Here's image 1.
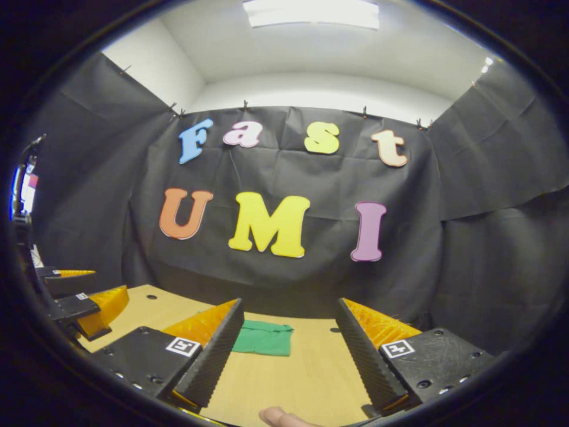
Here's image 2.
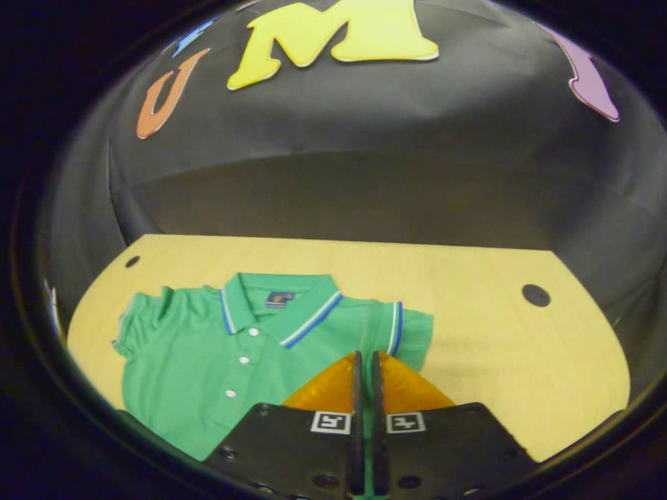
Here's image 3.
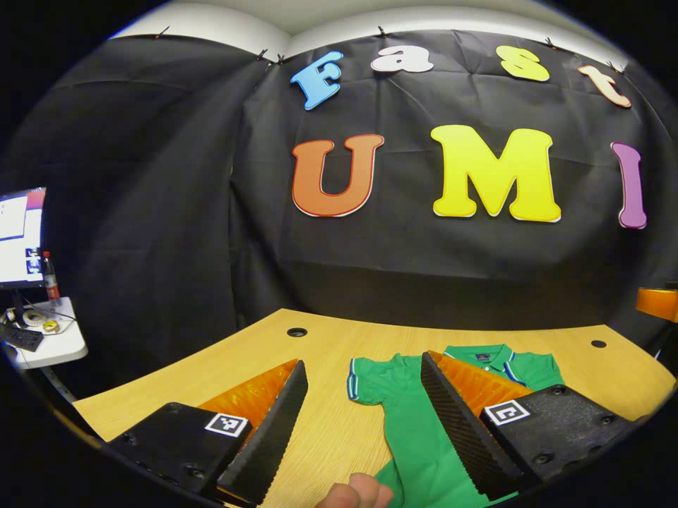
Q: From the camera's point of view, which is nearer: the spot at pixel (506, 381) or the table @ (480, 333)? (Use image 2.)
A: the spot at pixel (506, 381)
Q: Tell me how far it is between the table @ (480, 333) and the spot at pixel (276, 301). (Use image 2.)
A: 255 mm
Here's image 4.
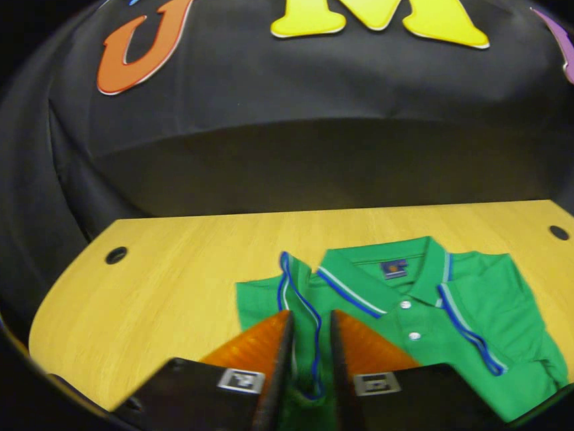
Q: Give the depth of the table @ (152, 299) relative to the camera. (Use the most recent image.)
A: 260 mm
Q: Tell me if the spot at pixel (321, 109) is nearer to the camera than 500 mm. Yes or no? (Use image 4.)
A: yes
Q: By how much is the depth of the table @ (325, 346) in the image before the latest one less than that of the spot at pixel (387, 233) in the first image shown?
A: 292 mm
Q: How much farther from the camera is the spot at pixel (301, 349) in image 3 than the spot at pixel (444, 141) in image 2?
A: 252 mm
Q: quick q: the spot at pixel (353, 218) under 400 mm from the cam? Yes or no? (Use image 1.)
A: no
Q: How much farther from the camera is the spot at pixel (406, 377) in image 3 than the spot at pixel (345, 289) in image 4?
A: 120 mm
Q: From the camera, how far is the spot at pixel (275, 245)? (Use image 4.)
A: 349 mm
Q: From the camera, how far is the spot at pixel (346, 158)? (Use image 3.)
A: 642 mm
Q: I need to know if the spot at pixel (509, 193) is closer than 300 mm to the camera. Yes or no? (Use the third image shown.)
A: no
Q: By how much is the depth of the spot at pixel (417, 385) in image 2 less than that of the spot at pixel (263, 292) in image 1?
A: 700 mm
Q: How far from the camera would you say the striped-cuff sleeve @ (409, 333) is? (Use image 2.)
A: 216 mm
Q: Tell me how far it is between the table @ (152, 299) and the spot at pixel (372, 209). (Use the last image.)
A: 443 mm
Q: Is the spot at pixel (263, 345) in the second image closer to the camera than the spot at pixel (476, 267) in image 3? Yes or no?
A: yes
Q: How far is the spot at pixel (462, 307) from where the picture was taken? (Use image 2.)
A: 239 mm
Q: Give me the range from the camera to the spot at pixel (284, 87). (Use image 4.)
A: 261 mm
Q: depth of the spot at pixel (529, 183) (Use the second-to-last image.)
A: 428 mm
